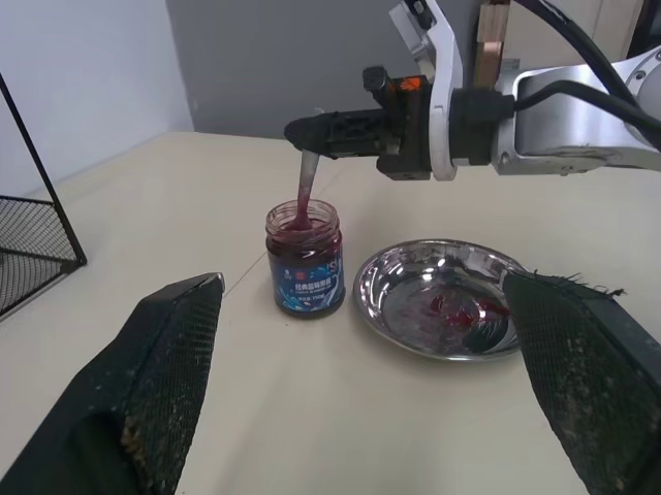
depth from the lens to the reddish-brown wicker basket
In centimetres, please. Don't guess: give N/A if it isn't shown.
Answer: N/A
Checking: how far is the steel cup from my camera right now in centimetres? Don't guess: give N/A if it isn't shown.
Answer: N/A
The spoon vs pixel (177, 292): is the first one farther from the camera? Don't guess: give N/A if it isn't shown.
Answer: Yes.
